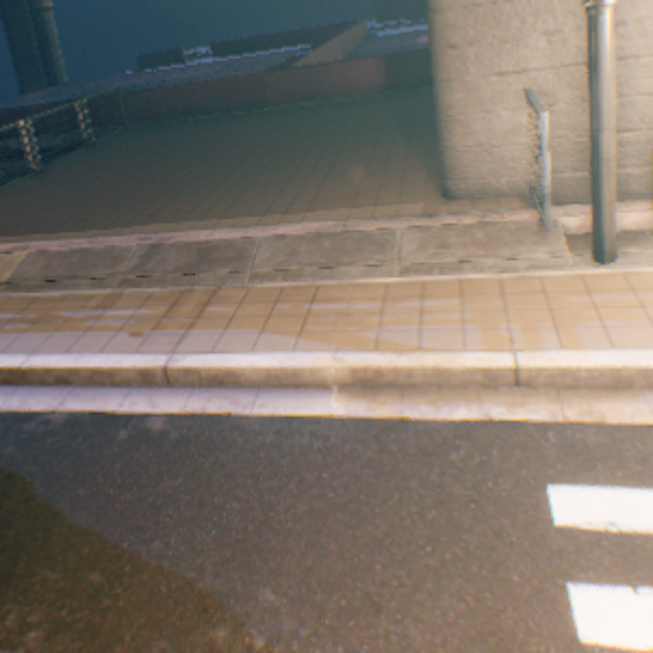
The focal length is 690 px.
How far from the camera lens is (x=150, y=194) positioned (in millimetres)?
10907

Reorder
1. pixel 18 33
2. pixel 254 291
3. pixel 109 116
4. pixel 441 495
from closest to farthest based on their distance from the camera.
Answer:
pixel 441 495, pixel 254 291, pixel 109 116, pixel 18 33

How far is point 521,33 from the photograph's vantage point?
767cm

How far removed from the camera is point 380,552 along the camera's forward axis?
4298 mm

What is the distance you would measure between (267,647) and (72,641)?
3.49 feet

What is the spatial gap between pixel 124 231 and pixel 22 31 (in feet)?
122

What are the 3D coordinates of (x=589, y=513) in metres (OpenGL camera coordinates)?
(1.44, -1.00, -4.47)

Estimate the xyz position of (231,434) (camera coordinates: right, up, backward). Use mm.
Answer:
(-761, -787, -5424)

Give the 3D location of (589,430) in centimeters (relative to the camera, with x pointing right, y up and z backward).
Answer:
(169, -63, -513)

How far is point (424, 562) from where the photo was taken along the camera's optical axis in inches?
166

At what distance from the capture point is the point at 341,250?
769cm

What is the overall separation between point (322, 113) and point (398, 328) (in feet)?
35.1

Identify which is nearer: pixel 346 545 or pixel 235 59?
pixel 346 545

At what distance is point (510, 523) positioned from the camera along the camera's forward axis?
4430mm

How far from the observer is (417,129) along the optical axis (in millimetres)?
12749

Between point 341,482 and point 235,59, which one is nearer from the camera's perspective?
point 341,482

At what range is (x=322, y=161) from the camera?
37.4 feet

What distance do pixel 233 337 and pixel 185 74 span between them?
93.2ft

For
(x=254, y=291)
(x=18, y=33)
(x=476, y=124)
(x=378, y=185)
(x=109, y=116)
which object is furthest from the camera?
(x=18, y=33)

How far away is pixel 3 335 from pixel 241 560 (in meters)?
4.11

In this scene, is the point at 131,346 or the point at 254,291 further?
the point at 254,291

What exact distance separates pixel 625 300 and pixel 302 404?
2855 mm

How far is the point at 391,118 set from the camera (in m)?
14.0
